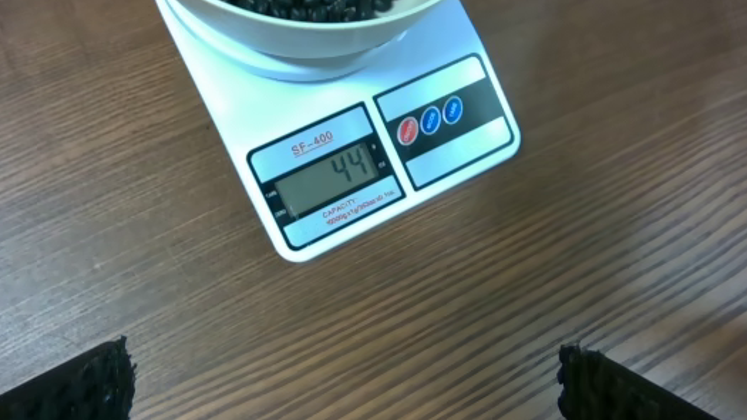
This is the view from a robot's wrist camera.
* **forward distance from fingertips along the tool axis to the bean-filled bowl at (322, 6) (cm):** 16.8
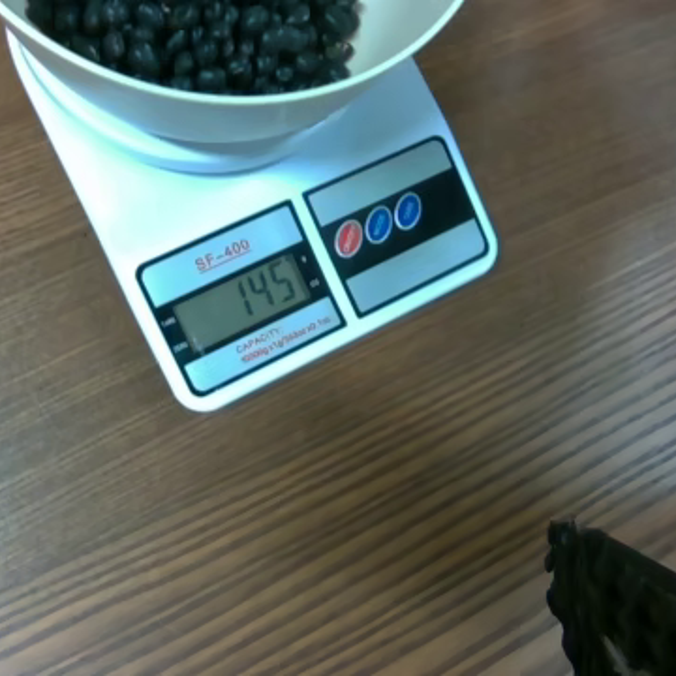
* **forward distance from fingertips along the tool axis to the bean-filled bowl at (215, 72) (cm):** 15.3
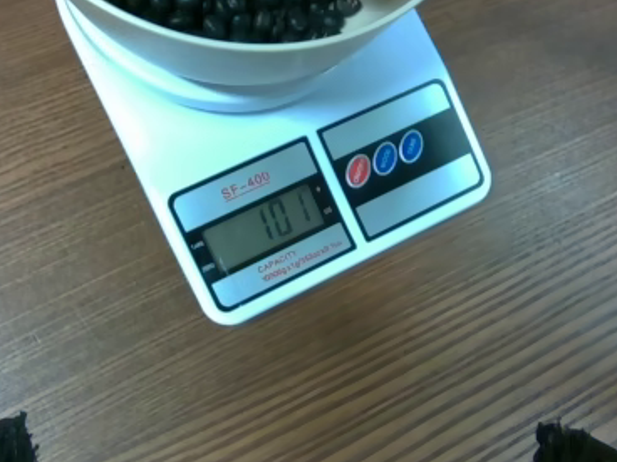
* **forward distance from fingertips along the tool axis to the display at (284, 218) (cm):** 15.4
